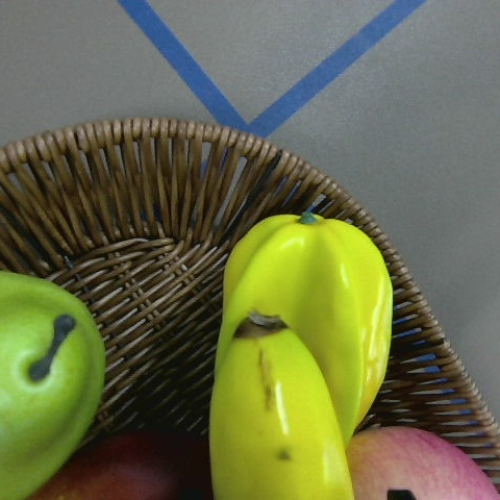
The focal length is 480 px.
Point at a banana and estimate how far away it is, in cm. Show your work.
Location: (274, 436)
Edge pixels: (210, 406), (331, 406)
Span in the image = 331 - 210 = 121 px
True span ≈ 3.4 cm
Depth = focal length · true span / span in the image = 480 · 3.4 / 121 = 13.5 cm
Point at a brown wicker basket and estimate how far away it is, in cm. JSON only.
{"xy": [128, 213], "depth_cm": 19.8}
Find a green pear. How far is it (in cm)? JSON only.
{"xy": [13, 364], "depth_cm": 12.5}
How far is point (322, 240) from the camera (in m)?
0.161
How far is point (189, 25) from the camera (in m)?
0.217
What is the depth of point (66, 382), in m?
0.132
